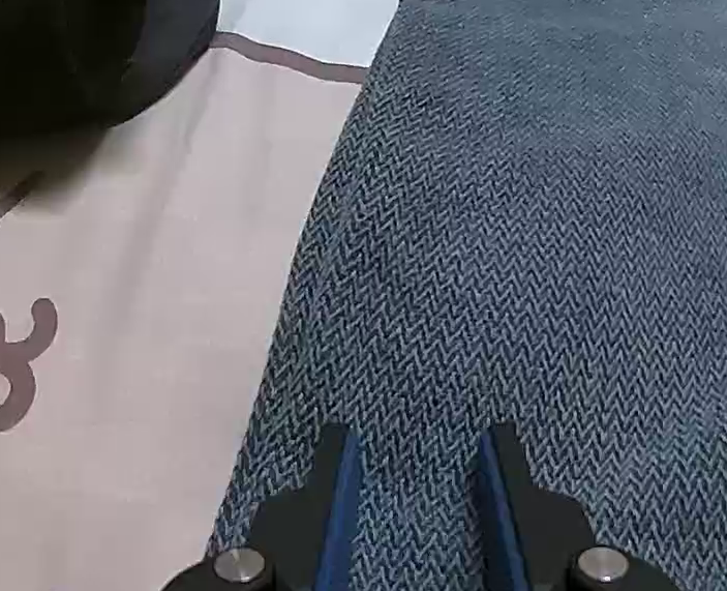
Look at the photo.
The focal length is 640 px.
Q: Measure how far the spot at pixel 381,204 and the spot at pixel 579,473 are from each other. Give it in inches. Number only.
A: 3
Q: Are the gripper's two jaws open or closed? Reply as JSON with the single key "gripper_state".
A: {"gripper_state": "open"}
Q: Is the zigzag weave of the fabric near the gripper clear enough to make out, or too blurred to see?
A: Clear enough to make out
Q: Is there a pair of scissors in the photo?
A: No
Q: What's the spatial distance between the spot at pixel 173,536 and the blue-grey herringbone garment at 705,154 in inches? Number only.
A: 7
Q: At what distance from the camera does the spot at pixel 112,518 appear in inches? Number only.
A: 4
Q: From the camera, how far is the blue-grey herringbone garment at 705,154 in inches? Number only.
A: 7
